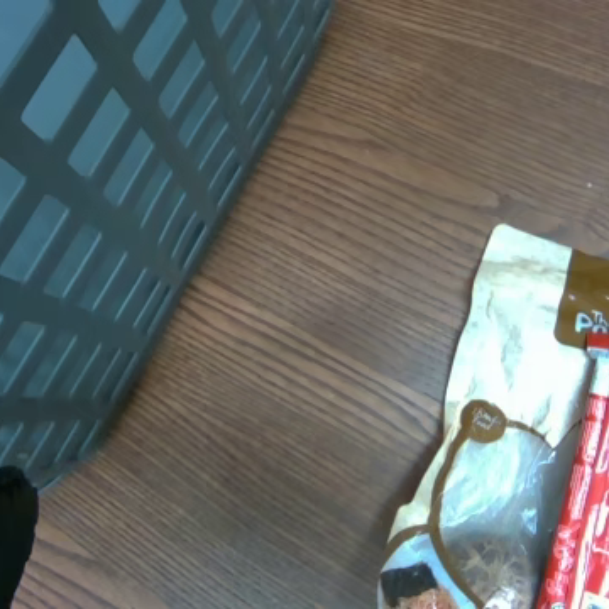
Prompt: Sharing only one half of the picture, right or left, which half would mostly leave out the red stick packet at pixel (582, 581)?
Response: left

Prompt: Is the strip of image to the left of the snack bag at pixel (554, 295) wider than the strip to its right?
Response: yes

